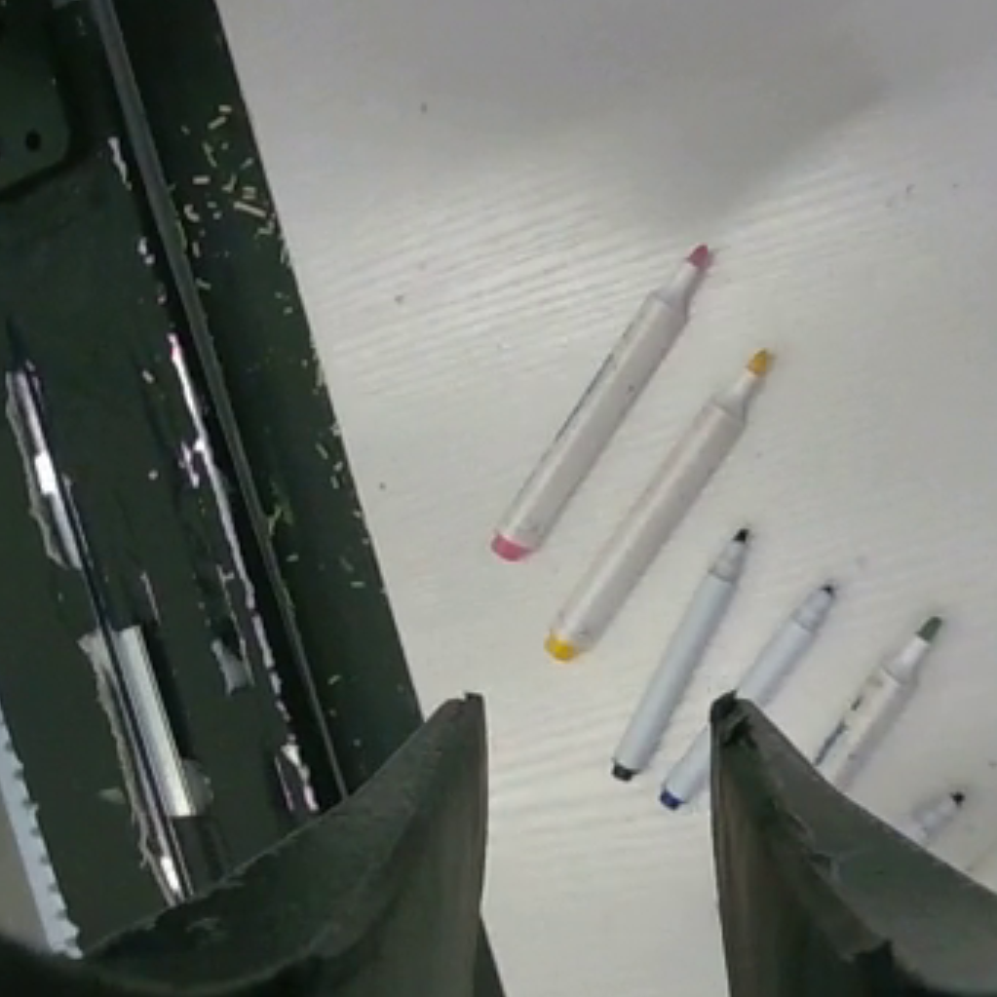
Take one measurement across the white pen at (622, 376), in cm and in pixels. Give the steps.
Real size ≈ 11.0 cm
Endpoints: (505, 556), (706, 250)
Apparent size = √((706 − 505)² + (556 − 250)²) = 366 px
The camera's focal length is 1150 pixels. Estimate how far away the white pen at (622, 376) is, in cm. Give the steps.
Distance from the camera = focal length × real size ÷ apparent size = 1150 × 11.0 ÷ 366 = 34.6 cm
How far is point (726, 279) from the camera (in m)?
0.336
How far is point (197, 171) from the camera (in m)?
0.389
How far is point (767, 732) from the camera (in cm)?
12.6
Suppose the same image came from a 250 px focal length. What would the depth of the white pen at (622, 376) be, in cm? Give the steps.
Distance from the camera = focal length × real size ÷ apparent size = 250 × 11.0 ÷ 366 = 7.5 cm
